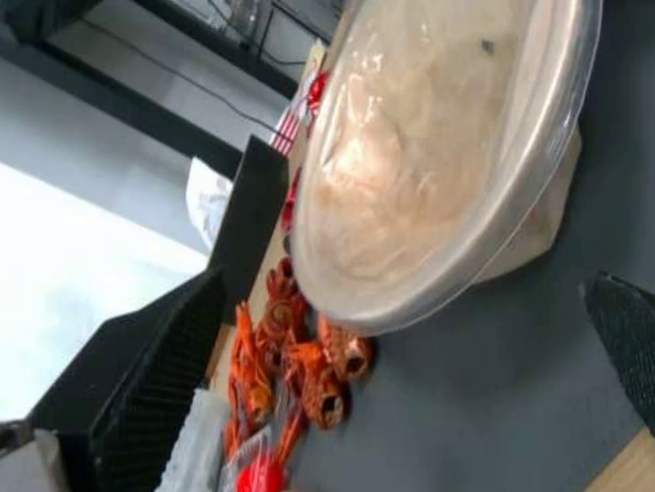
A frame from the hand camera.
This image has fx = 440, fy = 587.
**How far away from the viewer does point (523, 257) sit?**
7in.

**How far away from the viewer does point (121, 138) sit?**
37in.

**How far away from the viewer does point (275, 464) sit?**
14in.

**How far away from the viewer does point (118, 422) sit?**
3in.

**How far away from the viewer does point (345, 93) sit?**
11in.

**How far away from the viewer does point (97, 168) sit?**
34in.

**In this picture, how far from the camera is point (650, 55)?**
6in.

